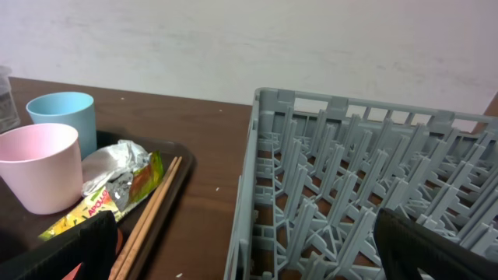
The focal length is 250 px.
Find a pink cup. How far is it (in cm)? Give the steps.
Position in the image: (49, 141)
Opposite edges: (37, 125), (44, 213)
Apparent span = √((44 - 37)² + (213 - 125)²) = 88 px
Physical span ≈ 9.8 cm
Depth = focal length · physical span / apparent span = 250 · 9.8 / 88 = 27.8 cm
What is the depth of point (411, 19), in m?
0.505
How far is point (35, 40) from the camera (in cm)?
56.7
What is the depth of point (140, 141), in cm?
42.5
